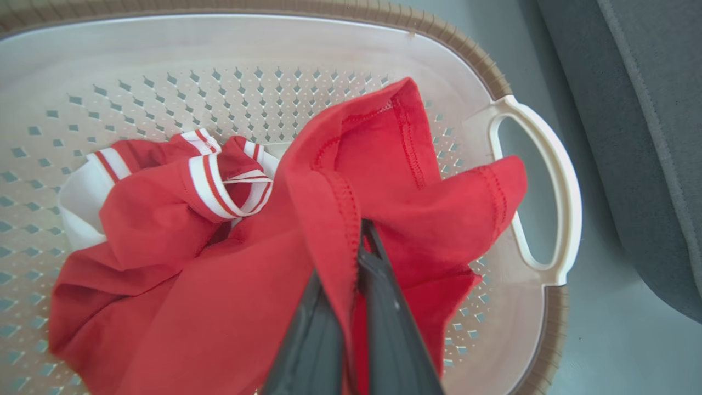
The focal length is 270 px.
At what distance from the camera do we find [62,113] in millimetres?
132

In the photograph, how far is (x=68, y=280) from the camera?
0.463 feet

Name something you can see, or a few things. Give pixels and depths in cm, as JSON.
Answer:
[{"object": "striped garment", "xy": [219, 187], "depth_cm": 17.4}, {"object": "plain red garment", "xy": [384, 165], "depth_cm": 14.8}, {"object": "white side handle", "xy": [565, 181], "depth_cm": 14.4}]

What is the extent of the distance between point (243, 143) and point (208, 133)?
27 mm

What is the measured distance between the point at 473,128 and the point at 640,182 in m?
0.25

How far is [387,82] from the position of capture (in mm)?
191

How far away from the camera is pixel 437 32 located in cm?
15.4

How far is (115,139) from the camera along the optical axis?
171 millimetres

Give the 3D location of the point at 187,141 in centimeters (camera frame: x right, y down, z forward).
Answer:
(-12.5, -5.2, 19.7)

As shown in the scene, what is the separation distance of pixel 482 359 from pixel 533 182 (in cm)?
29.0

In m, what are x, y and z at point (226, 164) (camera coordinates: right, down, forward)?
(-0.100, -0.036, 0.209)

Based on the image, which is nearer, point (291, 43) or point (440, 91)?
point (291, 43)

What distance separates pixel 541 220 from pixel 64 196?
485 millimetres

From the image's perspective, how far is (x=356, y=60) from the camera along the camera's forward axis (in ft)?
0.56

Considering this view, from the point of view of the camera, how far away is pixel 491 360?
0.16 m

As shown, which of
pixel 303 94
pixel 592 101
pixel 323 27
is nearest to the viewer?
pixel 323 27

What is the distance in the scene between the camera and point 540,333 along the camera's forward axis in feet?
0.49

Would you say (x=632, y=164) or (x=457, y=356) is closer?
(x=457, y=356)
